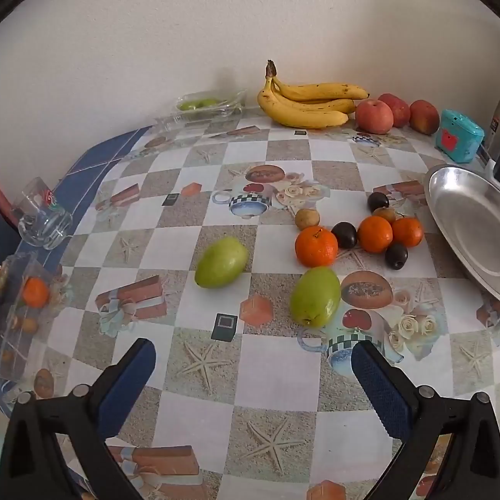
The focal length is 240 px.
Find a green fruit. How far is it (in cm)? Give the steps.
Position in the image: (222, 261)
Opposite edges: (199, 285), (241, 243)
Size in the image = √((241 − 199)² + (285 − 243)²) = 59 px
Real size ≈ 5.3 cm
Depth = focal length × real size / size in the image = 240 × 5.3 / 59 = 21.6 cm
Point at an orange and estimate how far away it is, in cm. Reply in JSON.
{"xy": [316, 244], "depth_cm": 19.9}
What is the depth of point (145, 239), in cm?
27.7
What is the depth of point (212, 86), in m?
0.422
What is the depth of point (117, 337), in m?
0.212
